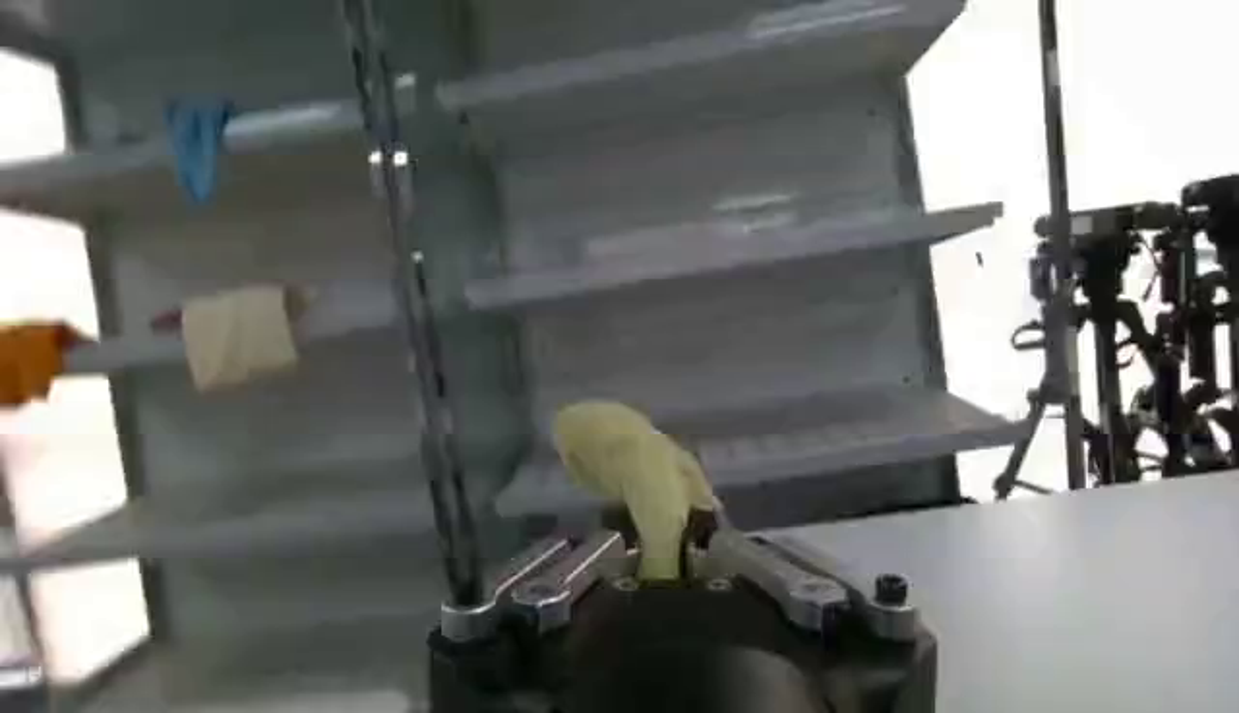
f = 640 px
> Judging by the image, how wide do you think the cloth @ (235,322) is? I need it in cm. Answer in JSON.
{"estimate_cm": 18.3}
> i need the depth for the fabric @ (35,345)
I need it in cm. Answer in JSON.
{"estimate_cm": 110.6}
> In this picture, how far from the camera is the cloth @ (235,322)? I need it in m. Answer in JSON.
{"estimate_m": 1.083}
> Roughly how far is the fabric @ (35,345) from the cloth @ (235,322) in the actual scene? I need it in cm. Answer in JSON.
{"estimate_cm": 36.5}
